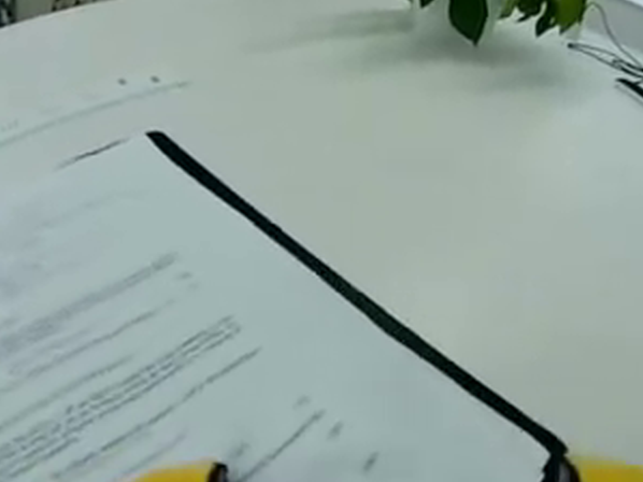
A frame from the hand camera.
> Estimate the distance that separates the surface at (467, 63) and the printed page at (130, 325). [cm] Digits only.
53.5
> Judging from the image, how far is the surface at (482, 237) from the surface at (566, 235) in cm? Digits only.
6.4
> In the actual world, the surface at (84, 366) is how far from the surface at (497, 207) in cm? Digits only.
24.5
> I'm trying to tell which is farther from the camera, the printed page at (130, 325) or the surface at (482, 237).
surface at (482, 237)
